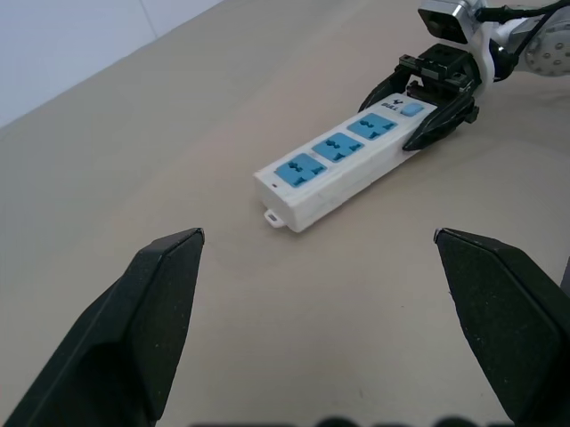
Query: How far from the camera would you say the surface at <260, 243> is?
Result: ~0.317 metres
Query: Which one is deeper in the image, the surface at <457, 157> or the surface at <502, 347>?
Result: the surface at <457, 157>
Query: What is the depth value of the surface at <443, 106>?
Result: ~0.312 metres
Query: Need depth of the surface at <487, 45> from the camera.
Result: ~0.312 metres
Query: The surface at <450, 160> closer than the surface at <475, 259>? Return a boolean.
Result: false
